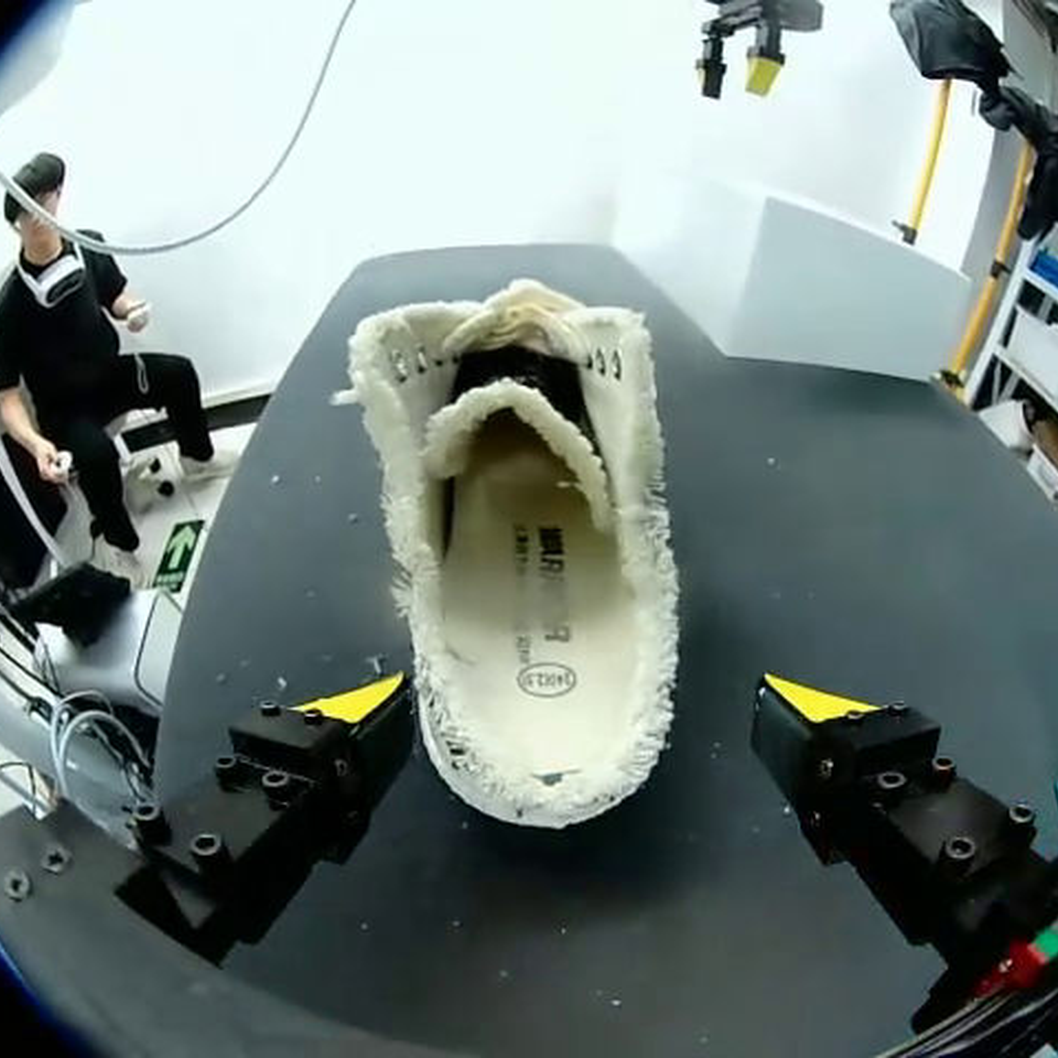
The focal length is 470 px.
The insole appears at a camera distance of 0.15 metres.
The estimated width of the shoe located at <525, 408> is 0.07 metres.
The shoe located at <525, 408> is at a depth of 0.13 metres.
